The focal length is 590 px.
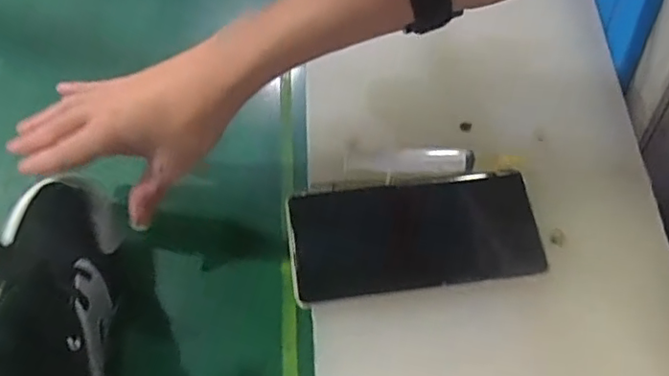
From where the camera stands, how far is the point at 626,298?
38.6 cm

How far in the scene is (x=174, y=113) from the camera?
0.345 meters

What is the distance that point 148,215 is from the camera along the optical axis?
39.9 centimetres

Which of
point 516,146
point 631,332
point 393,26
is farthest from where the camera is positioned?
point 516,146

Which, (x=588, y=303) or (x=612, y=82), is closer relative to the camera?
(x=588, y=303)

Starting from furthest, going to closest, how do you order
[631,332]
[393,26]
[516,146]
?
[516,146]
[631,332]
[393,26]

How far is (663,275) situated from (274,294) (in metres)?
0.260

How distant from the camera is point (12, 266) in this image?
294 mm

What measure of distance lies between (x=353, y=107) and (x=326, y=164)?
0.056m

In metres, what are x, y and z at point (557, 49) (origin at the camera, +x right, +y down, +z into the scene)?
(0.166, -0.103, 0.442)

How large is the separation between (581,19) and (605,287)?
7.68 inches

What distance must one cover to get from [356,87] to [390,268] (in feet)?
0.468

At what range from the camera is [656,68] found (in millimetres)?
430

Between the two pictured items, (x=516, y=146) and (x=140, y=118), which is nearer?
(x=140, y=118)

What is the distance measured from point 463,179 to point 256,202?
0.517 ft

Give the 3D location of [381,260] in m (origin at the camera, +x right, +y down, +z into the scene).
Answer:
(0.030, 0.046, 0.380)

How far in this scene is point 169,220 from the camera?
1.496ft

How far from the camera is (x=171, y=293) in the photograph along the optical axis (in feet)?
1.398

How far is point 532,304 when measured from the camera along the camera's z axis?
1.278 ft

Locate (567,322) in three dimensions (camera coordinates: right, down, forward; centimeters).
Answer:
(15.5, 8.9, 39.2)

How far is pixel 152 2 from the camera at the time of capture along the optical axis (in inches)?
21.88

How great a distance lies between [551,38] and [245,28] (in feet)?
0.774
